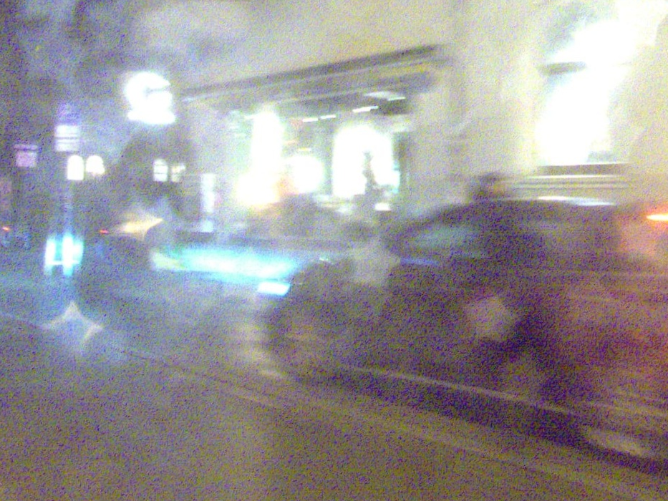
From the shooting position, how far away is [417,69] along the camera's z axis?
929 centimetres

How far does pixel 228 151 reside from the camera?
42.6 ft

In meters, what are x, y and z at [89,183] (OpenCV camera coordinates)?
(-14.26, -3.91, 43.44)

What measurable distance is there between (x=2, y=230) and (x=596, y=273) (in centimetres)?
2133

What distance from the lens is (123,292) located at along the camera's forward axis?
453 inches

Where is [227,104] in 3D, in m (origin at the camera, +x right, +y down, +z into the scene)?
(-1.88, -2.54, 12.81)

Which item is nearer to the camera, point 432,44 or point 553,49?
point 553,49

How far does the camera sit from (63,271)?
15265mm

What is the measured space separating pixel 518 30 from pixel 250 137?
6.12 m

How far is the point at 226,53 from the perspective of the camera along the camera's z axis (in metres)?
12.7

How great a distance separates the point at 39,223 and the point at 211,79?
48.8 feet

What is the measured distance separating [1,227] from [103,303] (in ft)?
45.4

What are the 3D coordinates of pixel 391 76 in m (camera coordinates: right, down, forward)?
(0.79, -2.32, 9.62)

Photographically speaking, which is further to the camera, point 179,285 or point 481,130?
point 179,285

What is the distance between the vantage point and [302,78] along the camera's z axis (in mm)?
11089

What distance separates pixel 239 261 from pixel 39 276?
4.05 m

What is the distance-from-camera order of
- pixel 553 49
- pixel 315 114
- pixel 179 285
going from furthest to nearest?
pixel 315 114 → pixel 179 285 → pixel 553 49

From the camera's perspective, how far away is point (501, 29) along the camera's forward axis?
863cm

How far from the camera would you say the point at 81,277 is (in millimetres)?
13624

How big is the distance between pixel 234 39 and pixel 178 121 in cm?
221

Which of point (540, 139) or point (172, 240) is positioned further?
point (172, 240)

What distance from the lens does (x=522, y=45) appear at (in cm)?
849

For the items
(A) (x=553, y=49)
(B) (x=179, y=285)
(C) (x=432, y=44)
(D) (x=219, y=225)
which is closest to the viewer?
(A) (x=553, y=49)
